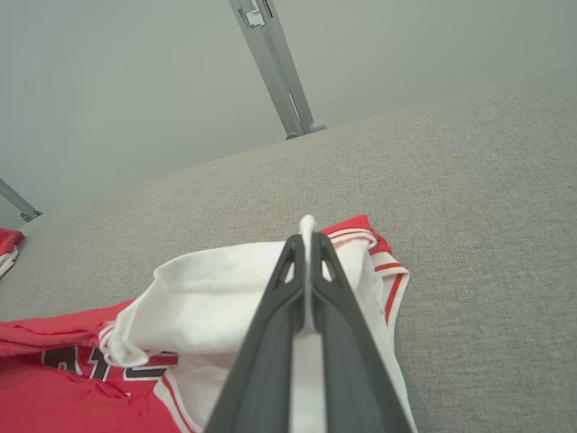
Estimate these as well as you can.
<question>Between the spot at pixel [400, 26] and the spot at pixel [572, 304], which is further from where the shot was taken?</question>
<answer>the spot at pixel [400, 26]</answer>
<question>Camera distance of the spot at pixel [259, 88]?</question>
<answer>about 628 mm</answer>
<question>Length of the straight line joining the spot at pixel [528, 170] and the spot at pixel [400, 26]?</question>
<answer>about 421 mm</answer>
<question>Q: distance between the spot at pixel [572, 304] and the spot at pixel [446, 14]?</question>
<answer>about 526 mm</answer>
<question>Give me the range from the camera to the spot at pixel [528, 170].</question>
<answer>about 212 mm</answer>
<question>Estimate how far the spot at pixel [418, 116] lies from the spot at pixel [259, 88] in the physical scene.</question>
<answer>about 396 mm</answer>
<question>Find out if the spot at pixel [418, 116] is farther than 800 mm from the camera
Write 1 for yes and 0 for no.</question>
<answer>0</answer>
<question>Quick one: how much further out is the spot at pixel [446, 14] than the spot at pixel [197, 211]?</question>
<answer>about 165 mm</answer>
